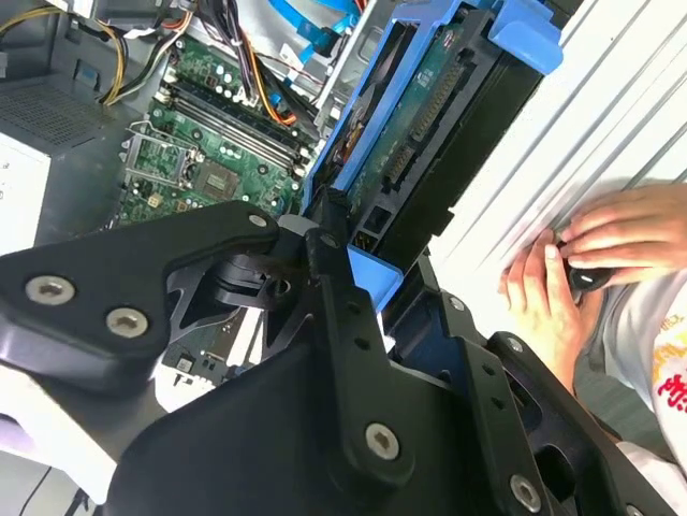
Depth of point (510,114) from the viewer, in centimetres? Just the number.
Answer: 10.6
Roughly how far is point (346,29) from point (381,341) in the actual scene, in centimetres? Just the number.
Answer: 31.7
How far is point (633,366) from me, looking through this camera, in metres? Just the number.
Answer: 0.703
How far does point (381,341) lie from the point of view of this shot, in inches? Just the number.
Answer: 3.3
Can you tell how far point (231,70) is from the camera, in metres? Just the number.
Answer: 0.404
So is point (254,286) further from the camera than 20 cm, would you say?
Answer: no
